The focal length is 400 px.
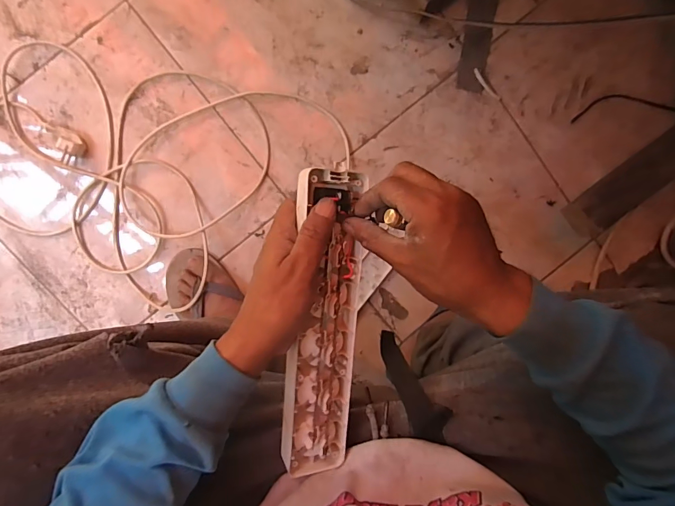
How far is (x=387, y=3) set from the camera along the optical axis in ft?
2.19

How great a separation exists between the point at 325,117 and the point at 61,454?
0.57m

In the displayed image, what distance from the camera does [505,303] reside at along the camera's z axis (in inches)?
11.20

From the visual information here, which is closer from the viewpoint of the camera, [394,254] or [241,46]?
[394,254]

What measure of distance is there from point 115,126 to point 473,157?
605mm

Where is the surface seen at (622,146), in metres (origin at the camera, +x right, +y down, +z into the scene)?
(0.520, -0.194, 0.737)

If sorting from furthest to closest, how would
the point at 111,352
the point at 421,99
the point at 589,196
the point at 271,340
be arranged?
the point at 421,99 > the point at 589,196 > the point at 111,352 > the point at 271,340

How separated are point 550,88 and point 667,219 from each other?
33.7 cm

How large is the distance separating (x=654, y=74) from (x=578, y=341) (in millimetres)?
733

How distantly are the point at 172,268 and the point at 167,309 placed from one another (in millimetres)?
72

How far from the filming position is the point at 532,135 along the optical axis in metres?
0.73

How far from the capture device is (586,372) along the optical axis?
0.28 m

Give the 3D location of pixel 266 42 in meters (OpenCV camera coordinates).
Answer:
(-0.116, -0.345, 0.660)

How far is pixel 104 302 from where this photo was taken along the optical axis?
0.68 m

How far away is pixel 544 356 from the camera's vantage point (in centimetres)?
28.5

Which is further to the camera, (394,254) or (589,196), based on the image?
(589,196)

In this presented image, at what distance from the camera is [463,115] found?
27.94 inches

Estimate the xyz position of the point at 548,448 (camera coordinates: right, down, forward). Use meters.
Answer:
(0.198, 0.183, 0.379)

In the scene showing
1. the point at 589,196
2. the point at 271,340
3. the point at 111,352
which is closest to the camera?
the point at 271,340

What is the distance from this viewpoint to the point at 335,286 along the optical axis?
35.1 cm

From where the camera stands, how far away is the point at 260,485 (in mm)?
380

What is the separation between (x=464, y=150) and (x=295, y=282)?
0.53m

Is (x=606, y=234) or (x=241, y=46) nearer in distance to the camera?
(x=241, y=46)
